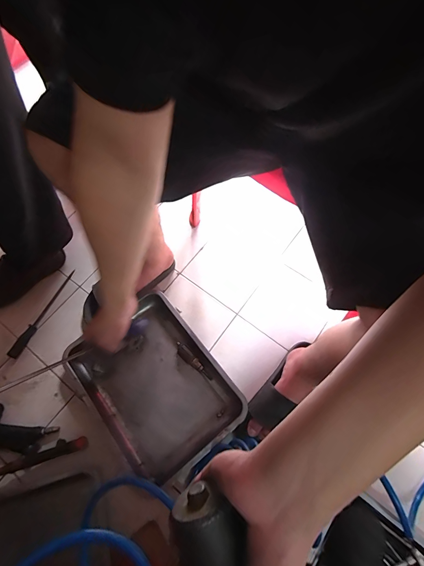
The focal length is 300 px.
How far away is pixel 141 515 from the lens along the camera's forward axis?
652 mm

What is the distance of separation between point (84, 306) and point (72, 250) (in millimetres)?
185

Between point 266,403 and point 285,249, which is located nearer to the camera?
point 266,403

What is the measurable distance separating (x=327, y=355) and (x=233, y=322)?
0.278 m

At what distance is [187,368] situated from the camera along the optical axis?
30.30 inches

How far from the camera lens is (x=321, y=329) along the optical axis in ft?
2.582

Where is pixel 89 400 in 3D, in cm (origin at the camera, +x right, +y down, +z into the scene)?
(-28.8, 27.5, 71.1)

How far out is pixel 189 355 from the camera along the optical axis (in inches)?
29.54

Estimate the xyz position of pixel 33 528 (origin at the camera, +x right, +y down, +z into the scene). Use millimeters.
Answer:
(-354, 487, 602)

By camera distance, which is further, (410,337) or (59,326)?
(59,326)

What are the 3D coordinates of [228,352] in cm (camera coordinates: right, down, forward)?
(4.1, 17.6, 76.9)

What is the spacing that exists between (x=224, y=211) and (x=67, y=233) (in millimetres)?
449

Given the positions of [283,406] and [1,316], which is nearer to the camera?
[283,406]

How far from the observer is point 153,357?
2.569ft

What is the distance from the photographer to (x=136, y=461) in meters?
0.679

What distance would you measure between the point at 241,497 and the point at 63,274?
82.1 cm

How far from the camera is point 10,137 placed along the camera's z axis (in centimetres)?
51.3

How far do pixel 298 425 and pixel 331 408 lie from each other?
0.087 feet

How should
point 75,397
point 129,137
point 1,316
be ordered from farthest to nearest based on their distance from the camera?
point 1,316
point 75,397
point 129,137

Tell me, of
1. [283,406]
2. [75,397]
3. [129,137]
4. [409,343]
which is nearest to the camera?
[409,343]

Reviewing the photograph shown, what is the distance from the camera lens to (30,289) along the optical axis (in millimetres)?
859

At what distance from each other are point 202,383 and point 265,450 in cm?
55.3

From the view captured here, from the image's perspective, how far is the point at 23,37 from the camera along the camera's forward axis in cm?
59.9
